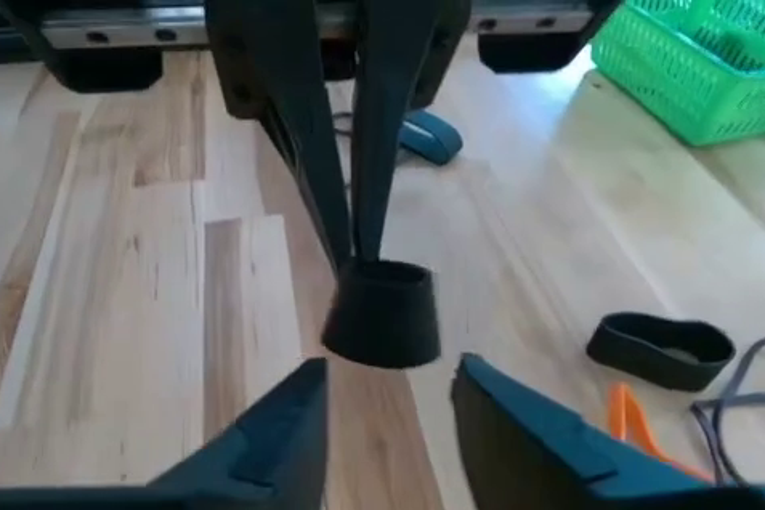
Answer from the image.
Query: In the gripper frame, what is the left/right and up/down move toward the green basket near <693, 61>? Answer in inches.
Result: 7.9 right, 2.9 up
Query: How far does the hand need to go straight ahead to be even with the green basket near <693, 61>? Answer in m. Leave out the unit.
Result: 0.250
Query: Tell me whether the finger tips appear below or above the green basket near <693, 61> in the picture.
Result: below
